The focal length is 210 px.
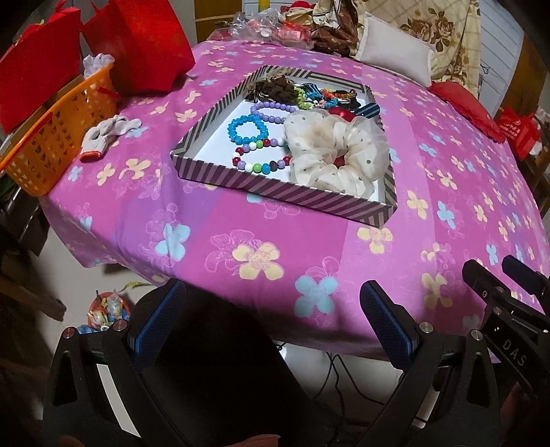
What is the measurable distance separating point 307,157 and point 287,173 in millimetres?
32

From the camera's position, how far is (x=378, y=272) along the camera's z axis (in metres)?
0.172

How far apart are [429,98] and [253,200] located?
772 millimetres

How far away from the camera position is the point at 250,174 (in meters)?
0.178

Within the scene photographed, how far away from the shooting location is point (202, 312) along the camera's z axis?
6.26 inches

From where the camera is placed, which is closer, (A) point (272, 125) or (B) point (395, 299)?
(B) point (395, 299)

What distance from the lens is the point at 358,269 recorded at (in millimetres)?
174

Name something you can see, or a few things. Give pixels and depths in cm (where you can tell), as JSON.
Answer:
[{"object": "cream dotted scrunchie", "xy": [330, 151], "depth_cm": 20.7}, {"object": "brown scrunchie", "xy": [275, 90], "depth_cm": 29.3}, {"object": "pink flowered tablecloth", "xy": [309, 241], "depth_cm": 18.7}, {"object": "orange basket", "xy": [52, 138]}, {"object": "white glove", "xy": [107, 136], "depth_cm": 24.2}, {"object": "striped shallow box", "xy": [278, 189], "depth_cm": 18.9}]

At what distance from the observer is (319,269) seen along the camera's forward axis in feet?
0.569

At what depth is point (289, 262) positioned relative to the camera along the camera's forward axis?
6.91 inches

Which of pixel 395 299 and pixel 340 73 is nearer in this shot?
pixel 395 299

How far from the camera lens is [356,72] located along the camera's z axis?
48.5 cm

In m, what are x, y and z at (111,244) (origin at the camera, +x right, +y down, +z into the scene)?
(-0.175, 0.022, 0.181)

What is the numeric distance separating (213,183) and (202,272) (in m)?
0.094

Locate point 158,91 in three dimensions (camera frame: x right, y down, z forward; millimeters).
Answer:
(-257, -301, 358)

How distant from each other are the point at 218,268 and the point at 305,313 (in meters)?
0.080

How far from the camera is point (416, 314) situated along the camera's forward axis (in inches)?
5.89

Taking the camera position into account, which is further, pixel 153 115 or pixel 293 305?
pixel 153 115
